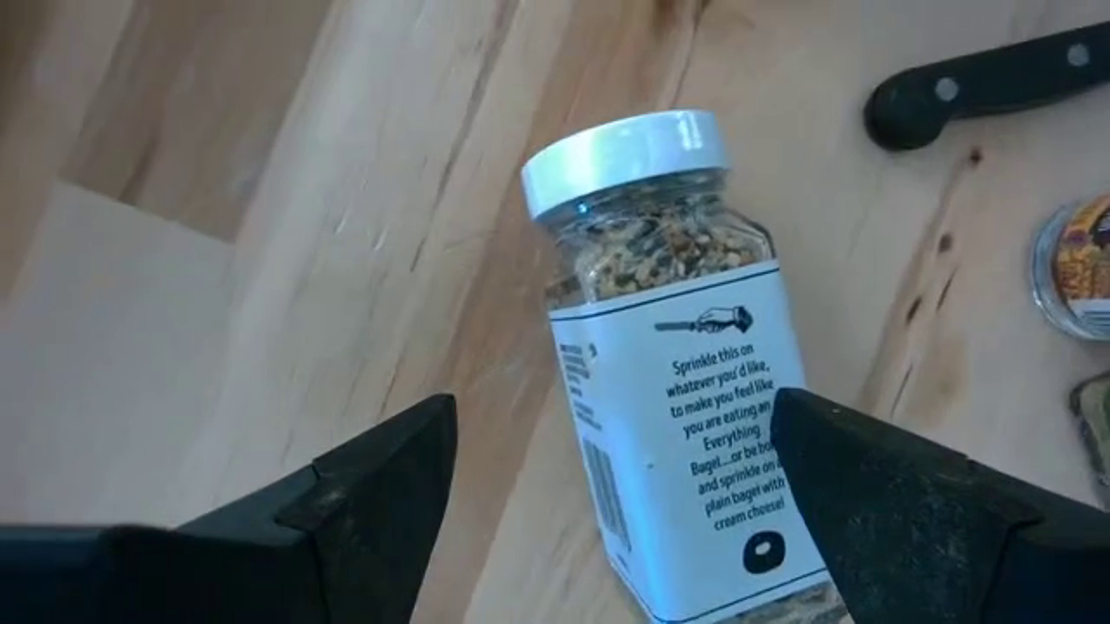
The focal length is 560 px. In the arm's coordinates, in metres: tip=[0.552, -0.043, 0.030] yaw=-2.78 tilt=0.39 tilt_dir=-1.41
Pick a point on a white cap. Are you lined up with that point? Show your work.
White cap: at (656, 144)
Where the gripper would land: (610, 414)
Offset right in the picture ≈ 0.007 m
Offset up in the picture ≈ 0.051 m
Picture right, in the arm's axes = (cos(yaw), sin(yaw)) = (cos(-2.78), sin(-2.78)) = (-0.935, -0.354)
Picture up, in the arm's axes = (-sin(yaw), cos(yaw)) = (0.354, -0.935)
Move = offset right × picture right + offset up × picture up = 0.007 × (-0.935, -0.354) + 0.051 × (0.354, -0.935) = (0.012, -0.050) m
Goal = tip + move = (0.552, -0.043) + (0.012, -0.050) = (0.564, -0.093) m
Distance to move = √(0.012² + (-0.050)²) = 0.051 m
Lined up (within 0.02 m)? 0.051 ≥ 0.02, so no
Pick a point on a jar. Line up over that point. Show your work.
Jar: at (1069, 267)
Where the gripper would land: (610, 414)
Offset right in the picture ≈ 0.128 m
Offset up in the picture ≈ 0.033 m
Picture right, in the arm's axes = (cos(yaw), sin(yaw)) = (cos(-2.78), sin(-2.78)) = (-0.935, -0.354)
Picture up, in the arm's axes = (-sin(yaw), cos(yaw)) = (0.354, -0.935)
Move = offset right × picture right + offset up × picture up = 0.128 × (-0.935, -0.354) + 0.033 × (0.354, -0.935) = (-0.108, -0.076) m
Goal = tip + move = (0.552, -0.043) + (-0.108, -0.076) = (0.444, -0.119) m
Distance to move = √((-0.108)² + (-0.076)²) = 0.132 m
Lined up to begin with (within 0.02 m)? 0.132 ≥ 0.02, so no
